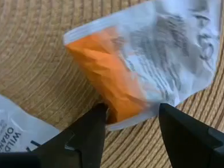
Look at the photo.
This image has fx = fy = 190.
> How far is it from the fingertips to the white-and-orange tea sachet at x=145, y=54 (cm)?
3.4 centimeters
